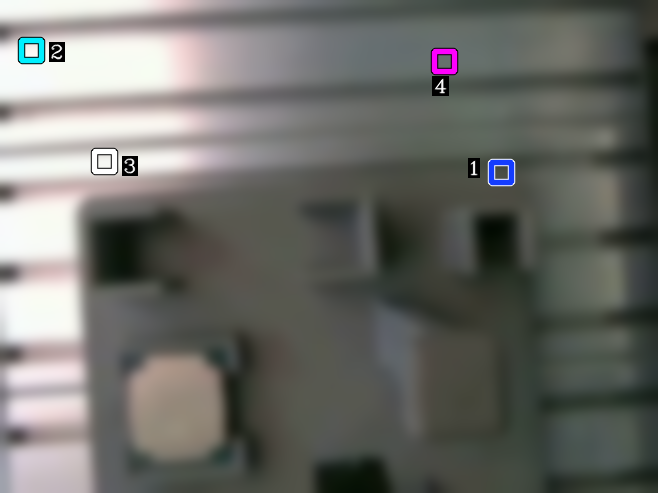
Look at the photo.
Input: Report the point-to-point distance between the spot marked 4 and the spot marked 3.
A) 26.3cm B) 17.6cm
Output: B
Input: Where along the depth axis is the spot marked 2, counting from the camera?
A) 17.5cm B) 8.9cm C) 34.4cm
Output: C
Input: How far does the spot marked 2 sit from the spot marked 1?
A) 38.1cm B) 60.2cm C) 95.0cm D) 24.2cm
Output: D
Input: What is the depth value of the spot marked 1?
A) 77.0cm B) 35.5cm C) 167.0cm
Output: B
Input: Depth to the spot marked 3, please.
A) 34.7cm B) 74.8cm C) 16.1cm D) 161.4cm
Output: A
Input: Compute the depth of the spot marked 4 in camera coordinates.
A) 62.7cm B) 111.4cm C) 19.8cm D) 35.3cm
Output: D
